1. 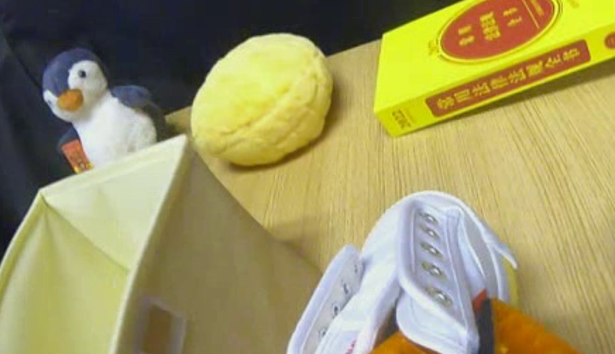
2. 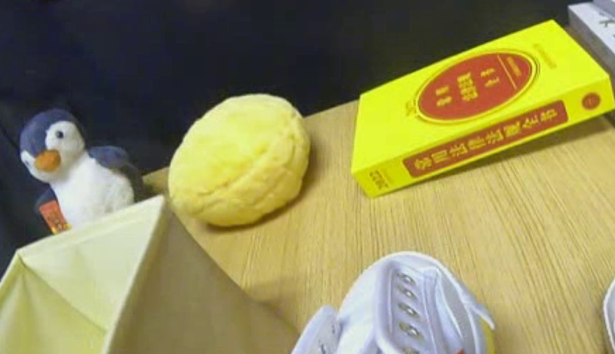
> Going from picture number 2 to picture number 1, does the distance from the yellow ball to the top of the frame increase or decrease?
decrease
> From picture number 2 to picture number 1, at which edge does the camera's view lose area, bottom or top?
top
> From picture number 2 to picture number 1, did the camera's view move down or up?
down
